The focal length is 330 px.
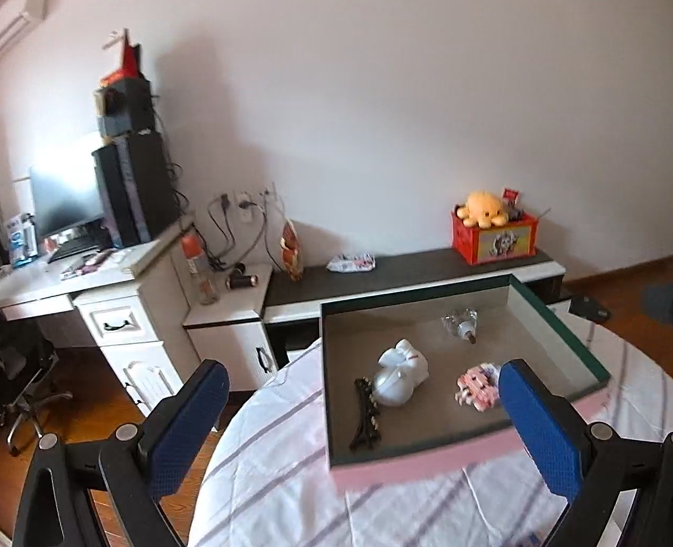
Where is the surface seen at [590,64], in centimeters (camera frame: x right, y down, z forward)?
(125.5, -105.9, 101.2)

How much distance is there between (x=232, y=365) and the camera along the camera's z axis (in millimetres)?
1152

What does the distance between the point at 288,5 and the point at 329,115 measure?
511 millimetres

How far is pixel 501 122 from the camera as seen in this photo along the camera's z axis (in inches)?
45.95

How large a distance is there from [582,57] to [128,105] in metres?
1.986

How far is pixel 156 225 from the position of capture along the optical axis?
1.014m

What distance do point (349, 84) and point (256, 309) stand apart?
2.933 ft

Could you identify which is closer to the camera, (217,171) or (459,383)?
(459,383)

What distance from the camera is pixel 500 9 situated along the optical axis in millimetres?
937

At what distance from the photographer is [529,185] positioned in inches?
50.75

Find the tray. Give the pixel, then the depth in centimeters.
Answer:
(554,330), 32.1 centimeters

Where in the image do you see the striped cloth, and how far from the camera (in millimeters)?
(284, 492), 246 millimeters

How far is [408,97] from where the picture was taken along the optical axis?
1.124m

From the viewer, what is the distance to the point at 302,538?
203 millimetres

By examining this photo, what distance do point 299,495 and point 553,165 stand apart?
1.626m

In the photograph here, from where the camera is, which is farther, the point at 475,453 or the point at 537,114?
the point at 537,114

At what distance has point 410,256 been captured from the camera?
1.357 m

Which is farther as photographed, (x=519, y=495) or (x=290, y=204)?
(x=290, y=204)

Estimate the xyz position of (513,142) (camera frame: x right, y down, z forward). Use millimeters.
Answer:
(770, -577, 1206)
